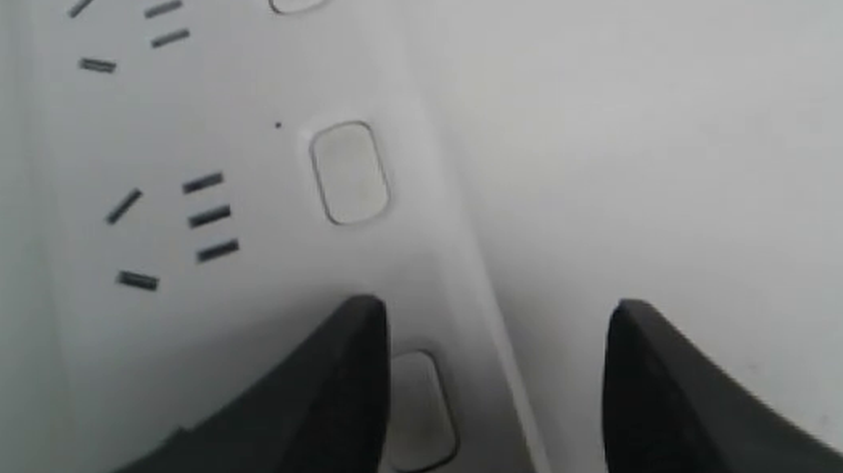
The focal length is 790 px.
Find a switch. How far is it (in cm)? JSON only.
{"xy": [420, 412], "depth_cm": 12.1}
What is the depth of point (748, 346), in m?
0.136
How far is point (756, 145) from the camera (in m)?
0.143
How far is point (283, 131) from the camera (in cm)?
13.5
